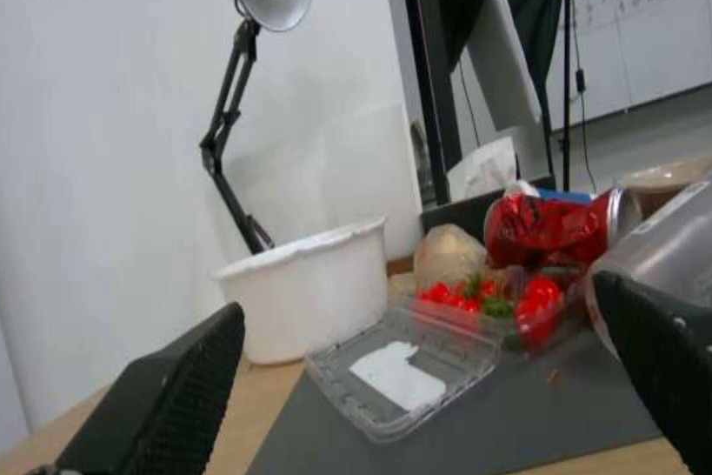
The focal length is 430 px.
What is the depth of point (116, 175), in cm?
87.9
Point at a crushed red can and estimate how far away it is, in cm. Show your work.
Location: (535, 232)
Endpoints: (561, 200), (564, 265)
Span in the image = sqrt((564 - 561)**2 + (265 - 200)**2) = 65 px
Real span ~ 5.8 cm
Distance = focal length * real span / span in the image = 430 * 5.8 / 65 = 38.4 cm
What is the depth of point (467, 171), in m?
0.778
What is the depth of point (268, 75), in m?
0.830
